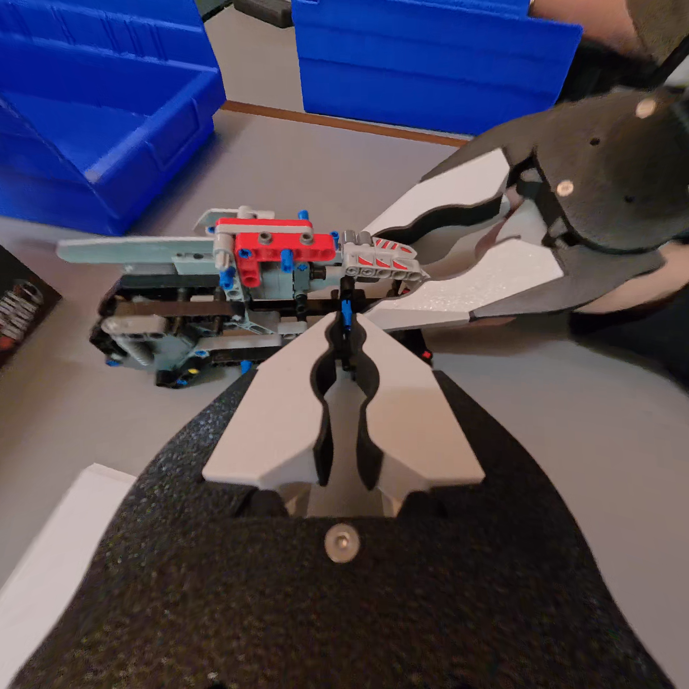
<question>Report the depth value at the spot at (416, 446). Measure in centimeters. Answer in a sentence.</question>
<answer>The spot at (416, 446) appears at a camera distance of 7.1 centimeters.</answer>
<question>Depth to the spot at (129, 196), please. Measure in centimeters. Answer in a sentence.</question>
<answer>The range from the camera to the spot at (129, 196) is 21.3 centimeters.</answer>
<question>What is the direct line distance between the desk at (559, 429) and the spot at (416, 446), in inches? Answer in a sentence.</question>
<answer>The distance from the desk at (559, 429) to the spot at (416, 446) is 6.2 inches.</answer>
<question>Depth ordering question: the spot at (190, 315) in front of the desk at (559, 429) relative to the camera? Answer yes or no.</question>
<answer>yes</answer>
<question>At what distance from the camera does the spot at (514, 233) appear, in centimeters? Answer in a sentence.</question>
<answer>The depth of the spot at (514, 233) is 15.4 centimeters.</answer>
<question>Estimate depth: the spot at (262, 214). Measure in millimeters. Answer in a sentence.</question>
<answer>The spot at (262, 214) is at a depth of 122 millimeters.</answer>
